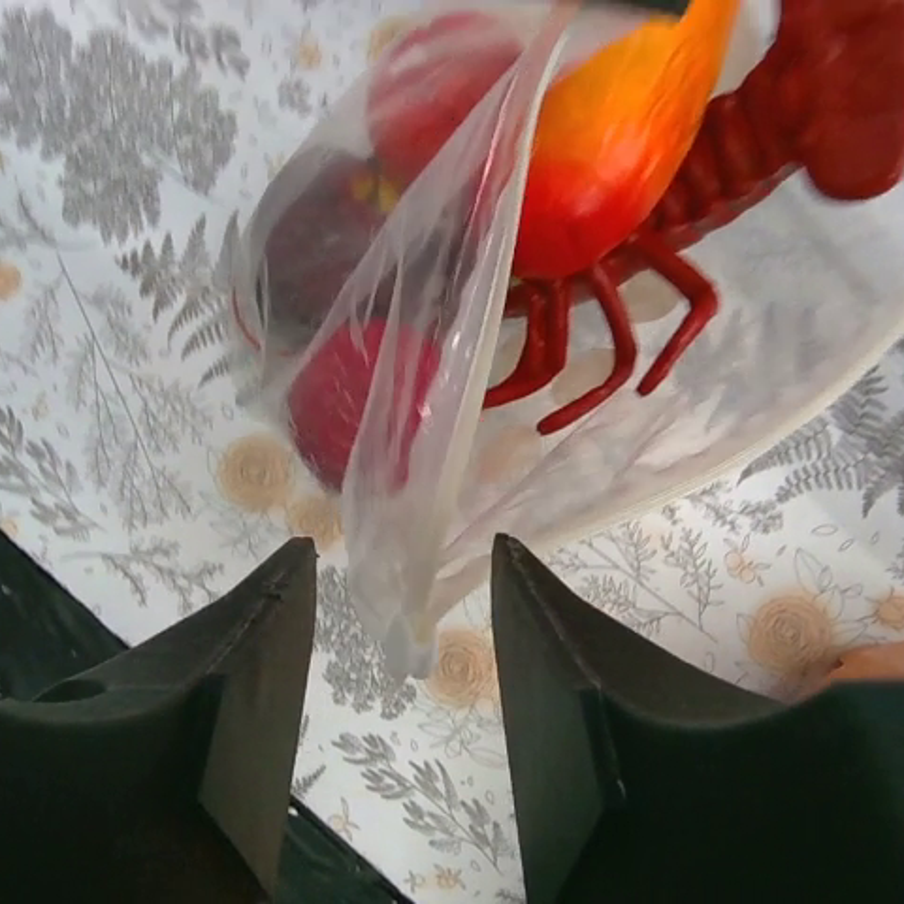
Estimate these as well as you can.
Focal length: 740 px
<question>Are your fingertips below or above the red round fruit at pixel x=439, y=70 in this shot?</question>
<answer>below</answer>
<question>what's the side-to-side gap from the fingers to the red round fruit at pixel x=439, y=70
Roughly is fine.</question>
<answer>right 1 centimetre</answer>
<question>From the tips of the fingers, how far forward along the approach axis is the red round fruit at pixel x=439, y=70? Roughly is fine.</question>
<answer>19 centimetres</answer>
